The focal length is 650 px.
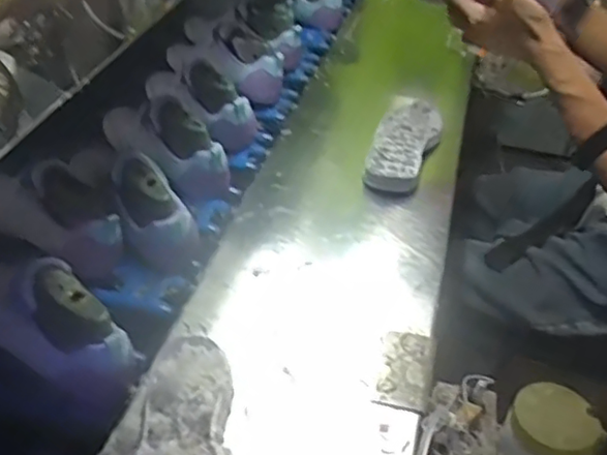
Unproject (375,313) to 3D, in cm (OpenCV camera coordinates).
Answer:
(7.1, 8.5, 64.2)

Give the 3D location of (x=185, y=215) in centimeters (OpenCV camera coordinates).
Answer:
(-13.0, -1.3, 72.5)

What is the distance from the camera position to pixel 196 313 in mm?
630

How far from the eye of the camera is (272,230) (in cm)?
73.7

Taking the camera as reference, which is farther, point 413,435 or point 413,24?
point 413,24

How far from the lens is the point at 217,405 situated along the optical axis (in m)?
0.53

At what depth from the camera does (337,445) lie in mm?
523

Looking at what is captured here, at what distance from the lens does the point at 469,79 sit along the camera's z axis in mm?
1152

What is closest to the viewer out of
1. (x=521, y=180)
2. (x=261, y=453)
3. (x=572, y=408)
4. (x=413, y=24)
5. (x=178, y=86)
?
(x=261, y=453)

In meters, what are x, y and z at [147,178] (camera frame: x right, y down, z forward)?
(-0.167, -0.053, 0.706)

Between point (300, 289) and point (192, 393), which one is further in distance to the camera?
point (300, 289)

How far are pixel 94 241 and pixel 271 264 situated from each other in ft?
0.61

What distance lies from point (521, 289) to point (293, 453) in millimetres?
449

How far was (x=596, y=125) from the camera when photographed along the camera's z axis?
0.67 m

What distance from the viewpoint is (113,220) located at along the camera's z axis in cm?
68.3

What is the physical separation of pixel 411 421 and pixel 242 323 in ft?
0.61

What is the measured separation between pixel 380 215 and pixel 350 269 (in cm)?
9.4

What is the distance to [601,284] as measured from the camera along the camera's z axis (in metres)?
0.80

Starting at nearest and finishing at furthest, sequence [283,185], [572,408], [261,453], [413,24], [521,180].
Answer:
[261,453] < [572,408] < [283,185] < [521,180] < [413,24]

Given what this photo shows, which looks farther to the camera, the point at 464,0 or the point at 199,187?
the point at 199,187

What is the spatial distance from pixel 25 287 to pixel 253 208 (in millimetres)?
270

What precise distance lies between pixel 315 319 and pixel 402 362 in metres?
0.10

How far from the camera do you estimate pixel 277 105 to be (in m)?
1.00
